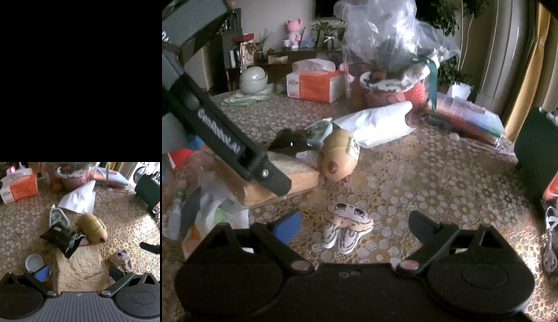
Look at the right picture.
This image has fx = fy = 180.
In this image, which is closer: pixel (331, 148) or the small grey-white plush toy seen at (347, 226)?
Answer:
the small grey-white plush toy seen at (347, 226)
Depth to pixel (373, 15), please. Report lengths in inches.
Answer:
approximately 9.5 in
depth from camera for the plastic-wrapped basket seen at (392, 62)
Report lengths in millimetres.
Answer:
approximately 294 mm
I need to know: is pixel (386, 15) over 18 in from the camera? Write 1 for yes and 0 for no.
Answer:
0
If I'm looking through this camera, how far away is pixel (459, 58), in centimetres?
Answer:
approximately 115.7 cm
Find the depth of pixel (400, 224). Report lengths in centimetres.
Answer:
approximately 19.3 cm
